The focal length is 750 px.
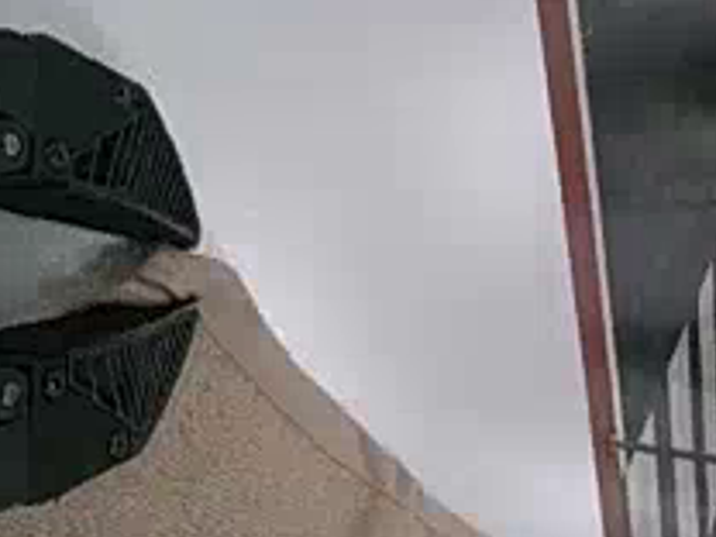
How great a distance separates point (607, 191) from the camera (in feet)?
10.691

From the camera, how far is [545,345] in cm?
45.0

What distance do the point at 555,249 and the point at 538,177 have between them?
0.052 m

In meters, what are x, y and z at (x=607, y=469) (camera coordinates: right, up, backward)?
(1.158, -0.934, -3.348)

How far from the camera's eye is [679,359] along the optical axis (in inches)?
179.16

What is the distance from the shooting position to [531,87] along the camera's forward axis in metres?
0.419

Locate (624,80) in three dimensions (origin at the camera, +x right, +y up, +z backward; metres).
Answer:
(1.264, 0.889, -3.410)

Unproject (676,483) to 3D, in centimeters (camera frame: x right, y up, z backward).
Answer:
(204.2, -138.2, -457.9)

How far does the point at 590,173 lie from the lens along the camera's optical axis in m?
3.050

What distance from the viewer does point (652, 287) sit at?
154.57 inches

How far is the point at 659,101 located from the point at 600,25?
3.398ft

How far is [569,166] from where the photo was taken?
112.43 inches

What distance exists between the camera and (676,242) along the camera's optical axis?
4.398 m

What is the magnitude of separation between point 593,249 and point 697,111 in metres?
2.294

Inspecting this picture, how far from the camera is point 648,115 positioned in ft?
12.358
